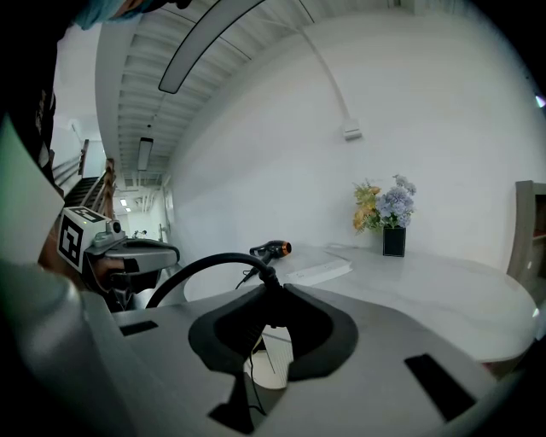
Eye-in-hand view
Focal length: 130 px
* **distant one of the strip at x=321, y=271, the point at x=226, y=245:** the point at x=226, y=245
